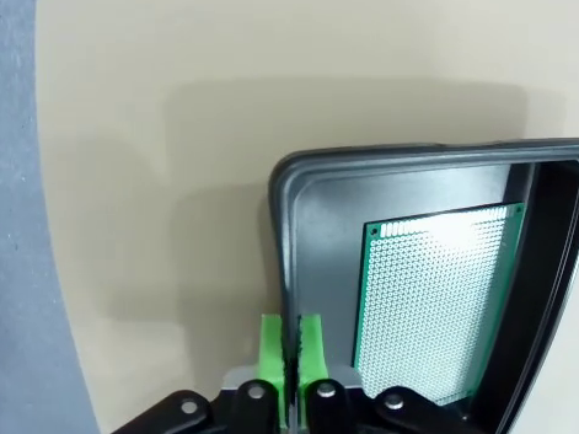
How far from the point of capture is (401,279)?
0.539 ft

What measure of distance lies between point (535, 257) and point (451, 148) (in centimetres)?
8.5

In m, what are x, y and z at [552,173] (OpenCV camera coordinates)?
(0.105, -0.017, 0.155)

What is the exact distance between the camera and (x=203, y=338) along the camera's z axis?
165 millimetres

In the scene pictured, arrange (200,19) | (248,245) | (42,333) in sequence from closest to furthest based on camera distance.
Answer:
(200,19) → (248,245) → (42,333)

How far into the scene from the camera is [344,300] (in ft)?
0.53

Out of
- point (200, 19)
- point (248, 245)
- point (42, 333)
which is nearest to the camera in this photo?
point (200, 19)

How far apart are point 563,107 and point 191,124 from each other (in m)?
0.16

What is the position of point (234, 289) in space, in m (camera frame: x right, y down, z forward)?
(-0.020, 0.026, 0.160)

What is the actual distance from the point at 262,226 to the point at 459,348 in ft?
0.37

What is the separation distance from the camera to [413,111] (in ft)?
0.49

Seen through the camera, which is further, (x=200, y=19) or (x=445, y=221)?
(x=445, y=221)

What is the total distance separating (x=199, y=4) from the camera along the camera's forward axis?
0.12m

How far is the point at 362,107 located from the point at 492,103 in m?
0.06

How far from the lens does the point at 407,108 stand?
15.0 centimetres

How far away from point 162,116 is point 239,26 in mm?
35

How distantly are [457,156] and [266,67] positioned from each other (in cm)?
6.3

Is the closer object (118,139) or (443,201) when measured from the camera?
(118,139)

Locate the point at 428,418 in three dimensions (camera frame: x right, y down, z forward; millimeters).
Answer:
(33, 49, 96)

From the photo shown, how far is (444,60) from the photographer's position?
0.479 ft

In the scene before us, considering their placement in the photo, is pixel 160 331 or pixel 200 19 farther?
pixel 160 331

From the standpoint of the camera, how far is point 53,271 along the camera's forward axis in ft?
3.37

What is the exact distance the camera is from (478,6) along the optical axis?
14.1 centimetres
